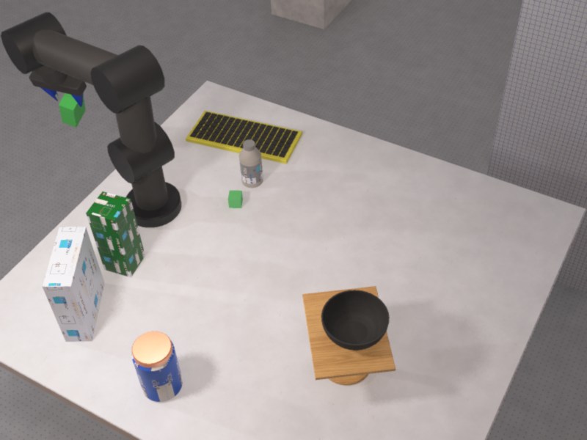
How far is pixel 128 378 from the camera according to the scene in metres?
1.678

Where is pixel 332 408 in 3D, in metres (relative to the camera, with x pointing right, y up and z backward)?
(0.081, -0.388, -1.615)

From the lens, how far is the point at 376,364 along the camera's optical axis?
1538mm

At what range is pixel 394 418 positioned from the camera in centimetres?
159.5

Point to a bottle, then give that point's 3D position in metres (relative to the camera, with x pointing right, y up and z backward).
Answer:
(251, 165), at (-0.108, 0.140, -2.005)

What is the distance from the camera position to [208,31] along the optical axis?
13.071 feet

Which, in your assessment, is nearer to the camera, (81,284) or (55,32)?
(81,284)

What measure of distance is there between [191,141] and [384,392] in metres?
0.931

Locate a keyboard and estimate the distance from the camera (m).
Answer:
(241,130), 2.199 m

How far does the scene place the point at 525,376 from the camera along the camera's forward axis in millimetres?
2560

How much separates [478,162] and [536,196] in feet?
4.168

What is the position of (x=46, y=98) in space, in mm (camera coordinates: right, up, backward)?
(-1149, 565, -3645)

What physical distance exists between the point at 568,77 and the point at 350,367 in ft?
3.948

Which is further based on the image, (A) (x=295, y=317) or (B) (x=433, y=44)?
(B) (x=433, y=44)

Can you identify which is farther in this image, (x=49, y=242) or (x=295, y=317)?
(x=49, y=242)

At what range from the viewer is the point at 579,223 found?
1.943 metres

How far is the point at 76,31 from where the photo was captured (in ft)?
13.177

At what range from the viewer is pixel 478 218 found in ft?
6.443

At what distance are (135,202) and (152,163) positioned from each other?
18.2cm
